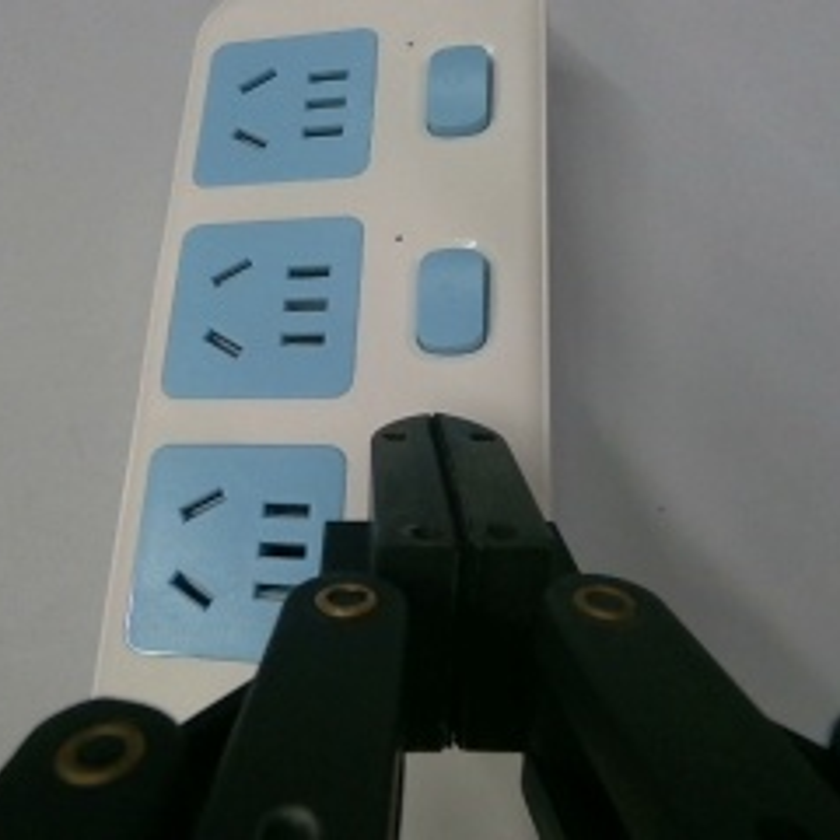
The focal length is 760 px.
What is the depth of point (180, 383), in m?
0.13
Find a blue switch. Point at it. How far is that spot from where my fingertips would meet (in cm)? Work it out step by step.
Where the fingertips would meet: at (412, 464), depth: about 11.2 cm
Blue switch: at (460, 75), depth: about 13.7 cm
Ahead = object depth - fingertip depth = 13.7 - 11.2 = 2.5 cm
Right of the fingertips: about 1.1 cm
Down from the fingertips: about -6.9 cm
Total distance = sqrt(ahead^2 + right^2 + down^2) = sqrt(2.5^2 + 1.1^2 + (-6.9)^2) = 7.4 cm
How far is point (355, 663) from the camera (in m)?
0.06
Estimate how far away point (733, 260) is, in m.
0.15
